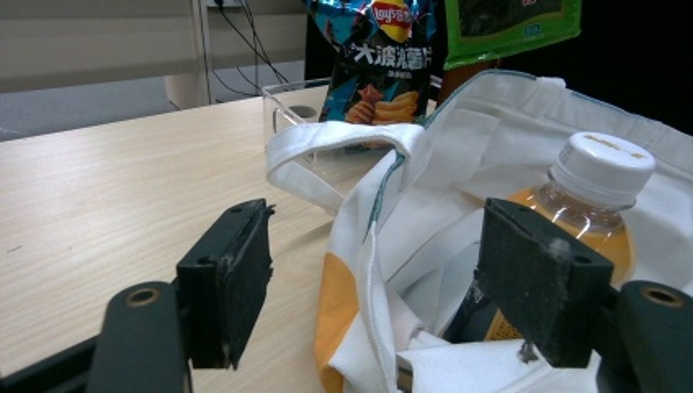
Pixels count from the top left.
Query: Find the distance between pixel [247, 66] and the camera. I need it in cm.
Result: 173.5 cm
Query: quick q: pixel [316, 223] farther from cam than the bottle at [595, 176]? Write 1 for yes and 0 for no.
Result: 1
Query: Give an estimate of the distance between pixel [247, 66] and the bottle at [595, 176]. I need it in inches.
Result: 71.6 in
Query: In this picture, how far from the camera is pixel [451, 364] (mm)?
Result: 158 mm
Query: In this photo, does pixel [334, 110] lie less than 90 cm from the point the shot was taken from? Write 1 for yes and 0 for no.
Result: 1
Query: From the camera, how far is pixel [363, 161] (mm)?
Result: 441 mm
